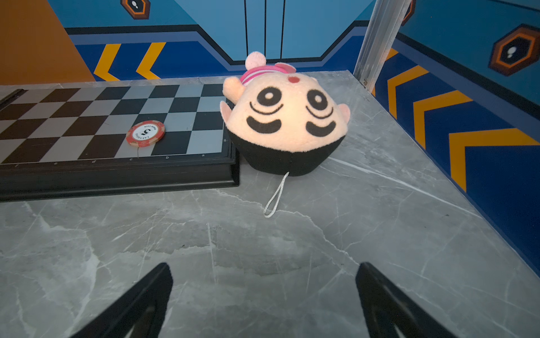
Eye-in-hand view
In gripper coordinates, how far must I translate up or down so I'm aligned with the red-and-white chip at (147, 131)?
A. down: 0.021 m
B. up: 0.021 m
B. up: 0.021 m

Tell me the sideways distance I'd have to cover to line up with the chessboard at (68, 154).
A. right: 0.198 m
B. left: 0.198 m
B. left: 0.198 m

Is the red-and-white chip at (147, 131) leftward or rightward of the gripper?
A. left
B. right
A. left

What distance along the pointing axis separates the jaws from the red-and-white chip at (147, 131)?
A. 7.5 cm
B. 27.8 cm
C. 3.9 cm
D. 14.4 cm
D. 14.4 cm

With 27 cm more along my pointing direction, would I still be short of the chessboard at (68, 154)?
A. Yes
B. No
B. No

